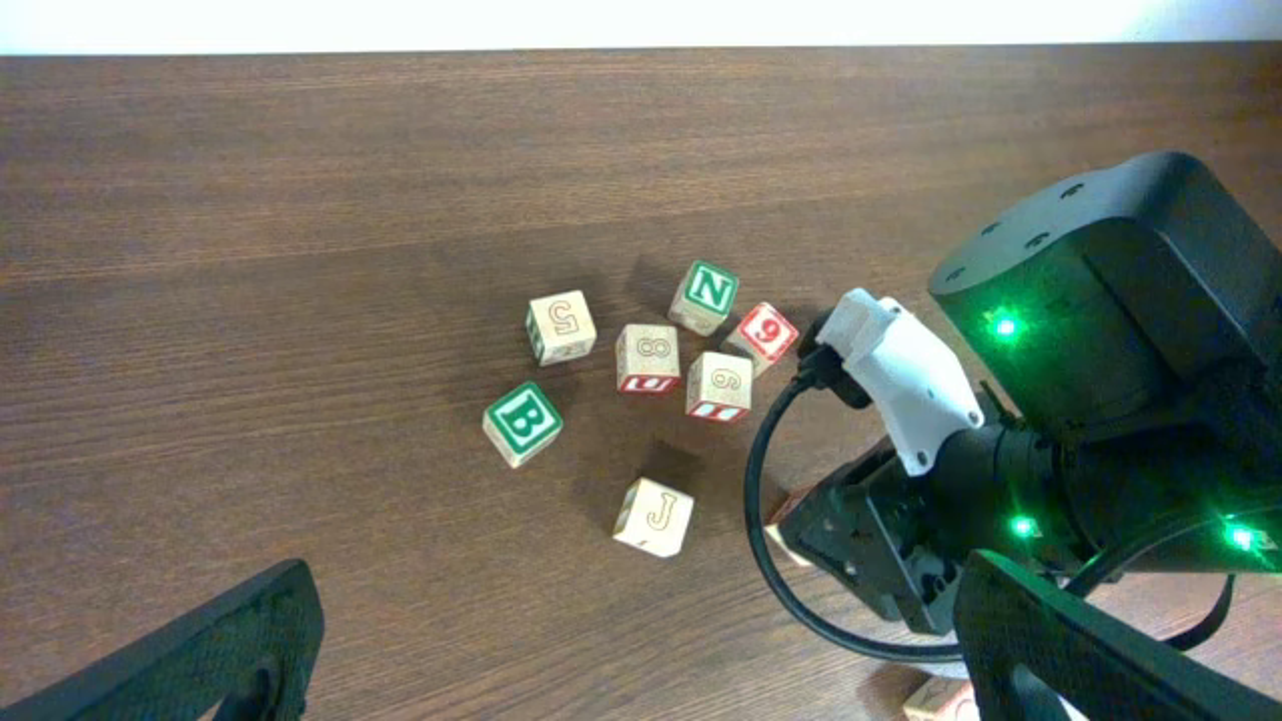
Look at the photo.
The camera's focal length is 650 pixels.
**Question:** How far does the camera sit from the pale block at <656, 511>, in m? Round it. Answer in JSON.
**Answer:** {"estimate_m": 0.33}

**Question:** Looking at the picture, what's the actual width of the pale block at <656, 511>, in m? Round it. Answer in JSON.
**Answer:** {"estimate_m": 0.03}

